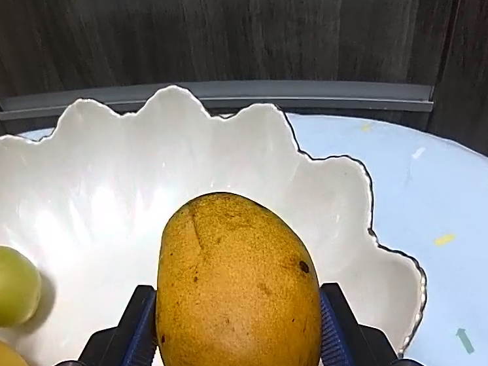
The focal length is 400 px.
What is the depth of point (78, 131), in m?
0.24
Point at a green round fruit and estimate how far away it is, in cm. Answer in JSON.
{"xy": [2, 285], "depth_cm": 18.7}
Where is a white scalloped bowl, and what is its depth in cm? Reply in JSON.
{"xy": [113, 156], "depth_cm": 24.8}
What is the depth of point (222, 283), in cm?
10.2
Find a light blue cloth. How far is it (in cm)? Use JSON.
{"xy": [479, 261], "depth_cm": 21.2}
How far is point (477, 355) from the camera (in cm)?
17.7
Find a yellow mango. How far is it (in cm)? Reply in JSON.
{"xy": [239, 307], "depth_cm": 9.8}
